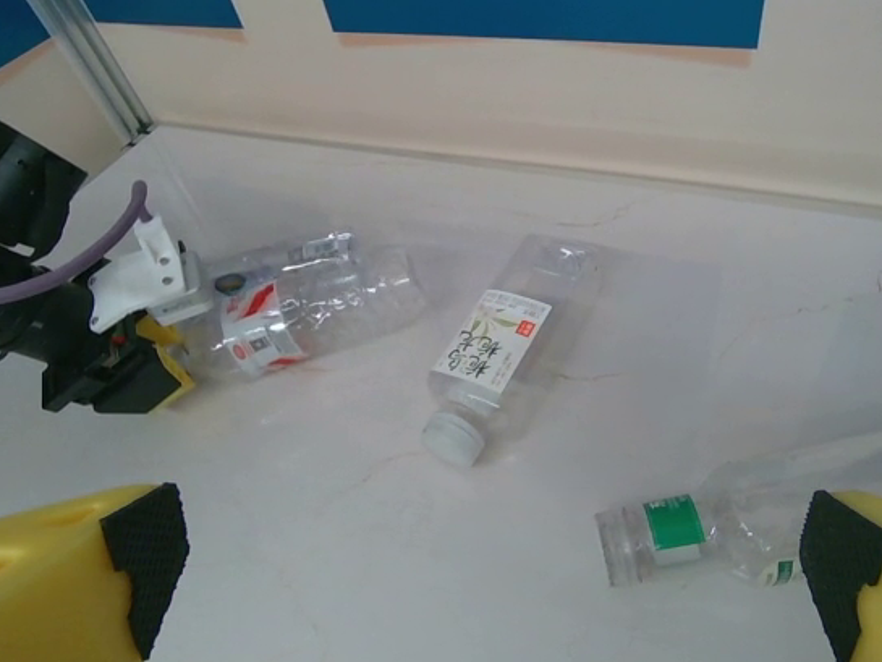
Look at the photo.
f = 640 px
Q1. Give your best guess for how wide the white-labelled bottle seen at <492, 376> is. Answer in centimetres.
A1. Probably around 8.0 centimetres.

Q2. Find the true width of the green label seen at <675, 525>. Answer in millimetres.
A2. Somewhere near 26 millimetres.

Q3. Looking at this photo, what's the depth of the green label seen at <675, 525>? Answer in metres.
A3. 0.340 metres from the camera.

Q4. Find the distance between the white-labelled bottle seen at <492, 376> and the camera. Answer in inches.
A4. It's roughly 16.7 inches from the lens.

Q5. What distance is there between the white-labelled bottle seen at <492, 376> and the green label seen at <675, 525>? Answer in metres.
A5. The distance is about 0.146 metres.

